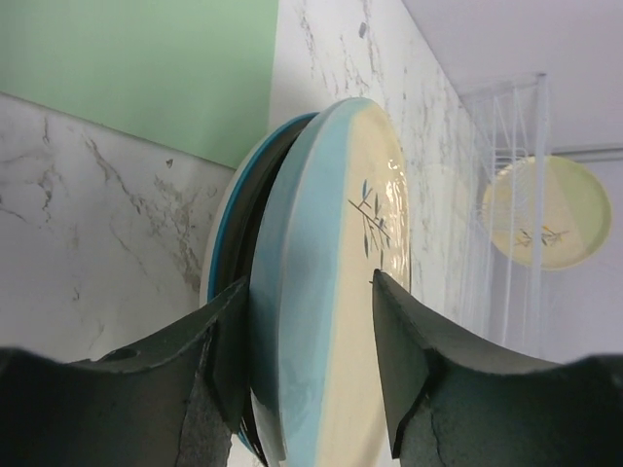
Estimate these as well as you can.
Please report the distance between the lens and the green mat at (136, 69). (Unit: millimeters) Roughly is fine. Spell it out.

One hundred forty-five millimetres

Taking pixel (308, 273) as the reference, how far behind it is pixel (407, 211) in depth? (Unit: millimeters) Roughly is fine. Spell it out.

One hundred thirty-five millimetres

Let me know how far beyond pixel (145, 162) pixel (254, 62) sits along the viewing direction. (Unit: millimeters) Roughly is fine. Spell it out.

Forty-nine millimetres

